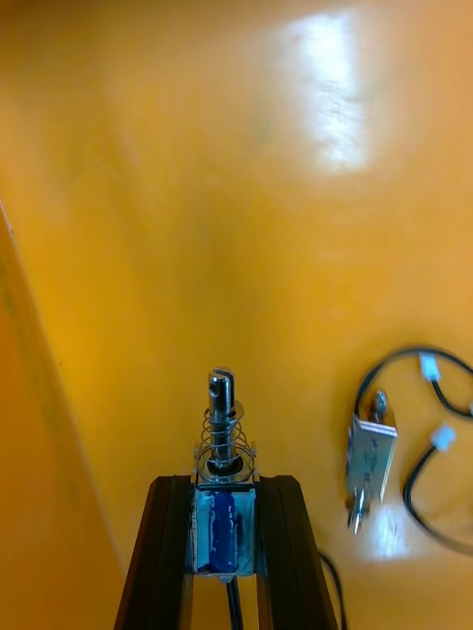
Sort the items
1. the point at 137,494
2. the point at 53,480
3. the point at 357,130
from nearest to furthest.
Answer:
the point at 357,130, the point at 53,480, the point at 137,494

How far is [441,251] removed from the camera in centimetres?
13.2

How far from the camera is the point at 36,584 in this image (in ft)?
0.452

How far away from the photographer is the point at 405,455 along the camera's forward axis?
155mm

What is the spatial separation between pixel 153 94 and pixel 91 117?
0.92 inches

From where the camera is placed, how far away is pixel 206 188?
135 mm

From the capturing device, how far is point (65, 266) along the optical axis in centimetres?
14.9

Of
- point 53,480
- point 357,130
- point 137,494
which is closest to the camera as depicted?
point 357,130

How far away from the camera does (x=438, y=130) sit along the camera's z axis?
0.122m

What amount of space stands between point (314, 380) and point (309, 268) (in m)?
0.044

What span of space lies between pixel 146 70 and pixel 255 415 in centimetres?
13.2

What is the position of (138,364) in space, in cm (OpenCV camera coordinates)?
(-3.6, 2.4, 15.7)

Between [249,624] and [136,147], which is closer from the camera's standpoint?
[136,147]

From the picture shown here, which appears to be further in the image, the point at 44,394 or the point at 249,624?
the point at 249,624

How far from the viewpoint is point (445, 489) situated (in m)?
0.157

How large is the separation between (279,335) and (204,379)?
0.116ft

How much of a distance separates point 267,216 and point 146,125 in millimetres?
52

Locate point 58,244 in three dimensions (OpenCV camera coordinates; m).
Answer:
(-0.064, -0.023, 0.146)

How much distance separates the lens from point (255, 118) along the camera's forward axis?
0.127 metres

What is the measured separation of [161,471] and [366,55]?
0.175 meters

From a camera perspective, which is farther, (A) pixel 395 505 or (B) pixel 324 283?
(A) pixel 395 505

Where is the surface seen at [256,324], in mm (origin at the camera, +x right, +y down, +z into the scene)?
(11, 7, 147)

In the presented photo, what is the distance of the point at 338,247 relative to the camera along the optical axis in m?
0.136
